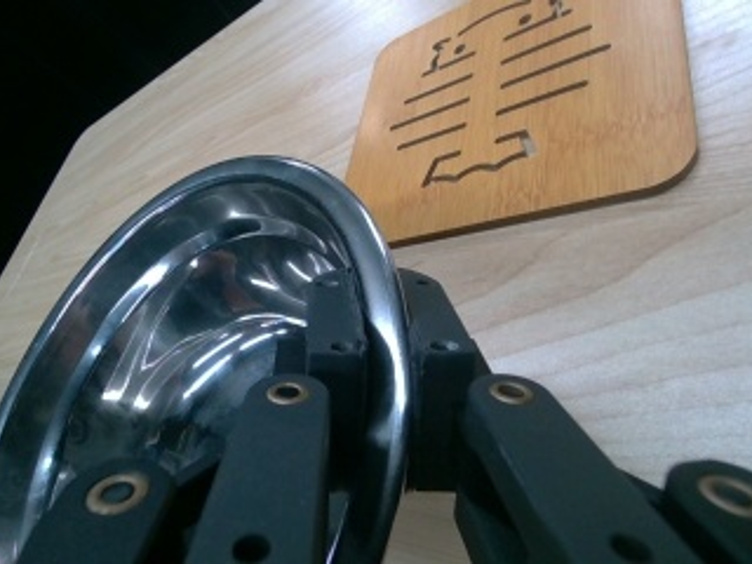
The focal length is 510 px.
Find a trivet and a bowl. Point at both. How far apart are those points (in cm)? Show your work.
Trivet: pixel (536, 106), depth ≈ 19.6 cm
Bowl: pixel (184, 353), depth ≈ 17.6 cm
Difference in the image plane ≈ 15.9 cm
Depth difference = 19.6 - 17.6 = 2.0 cm
Distance = sqrt(difference in the image plane^2 + depth difference^2) = sqrt(15.9^2 + 2.0^2) = 16.0 cm
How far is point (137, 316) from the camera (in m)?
0.178
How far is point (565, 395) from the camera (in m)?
0.142
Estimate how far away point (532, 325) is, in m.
0.158
